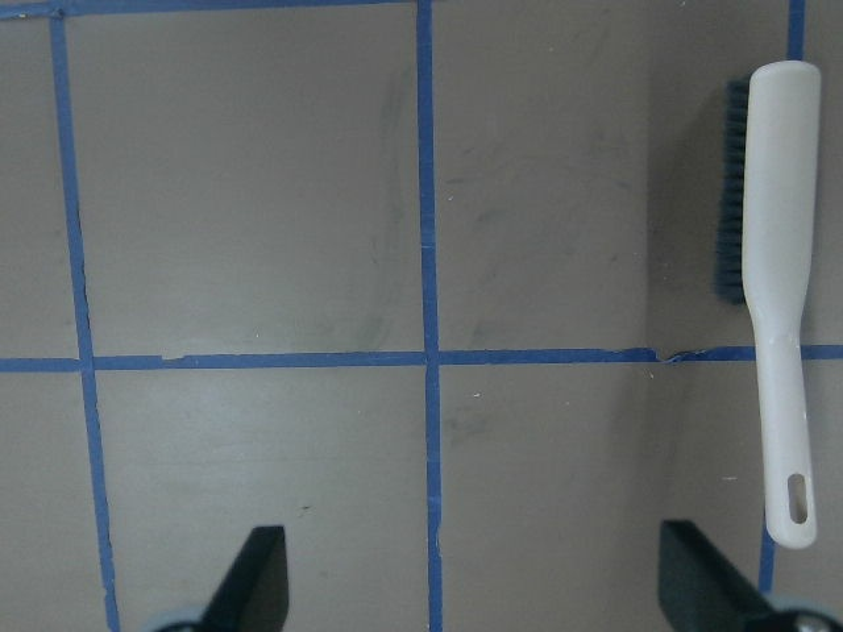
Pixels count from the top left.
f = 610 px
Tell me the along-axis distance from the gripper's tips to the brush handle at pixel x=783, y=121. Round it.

Roughly 20 centimetres ahead of the tips.

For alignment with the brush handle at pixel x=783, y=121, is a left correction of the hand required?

No.

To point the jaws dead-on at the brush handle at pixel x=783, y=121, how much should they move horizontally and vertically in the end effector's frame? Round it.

Move 19 centimetres to the right and 15 centimetres up.

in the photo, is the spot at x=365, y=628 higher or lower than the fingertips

In the photo, the spot at x=365, y=628 appears lower than the fingertips.

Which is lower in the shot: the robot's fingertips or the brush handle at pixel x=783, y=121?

The robot's fingertips are lower in the shot.

